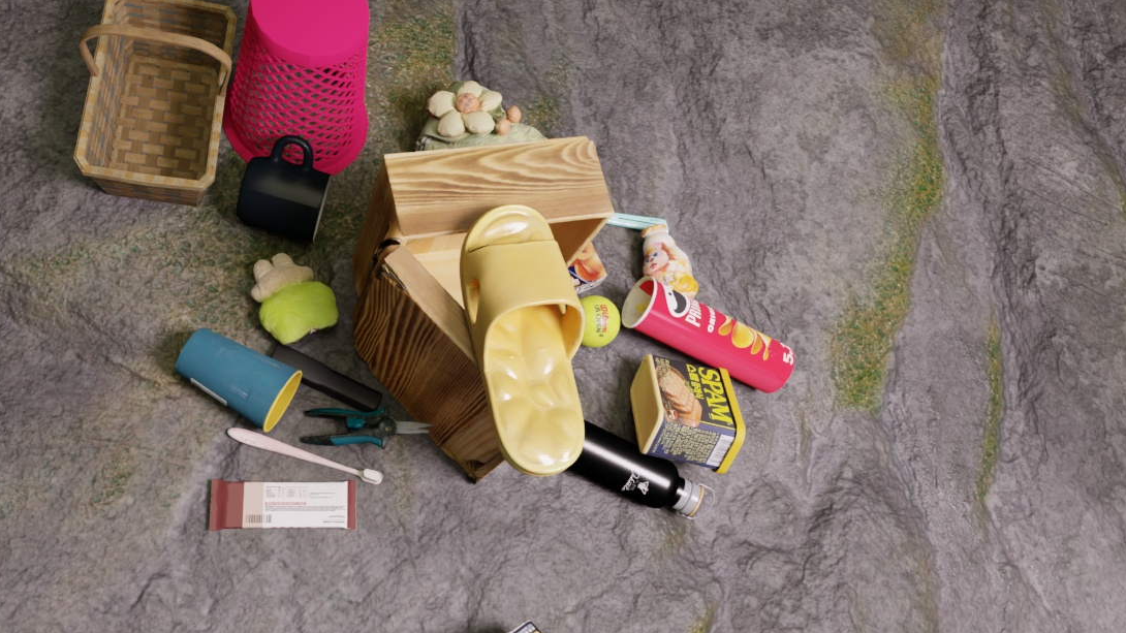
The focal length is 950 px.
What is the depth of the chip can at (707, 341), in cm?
119.7
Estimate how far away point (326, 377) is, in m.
1.097
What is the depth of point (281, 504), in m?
1.040
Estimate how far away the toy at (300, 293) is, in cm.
111.3
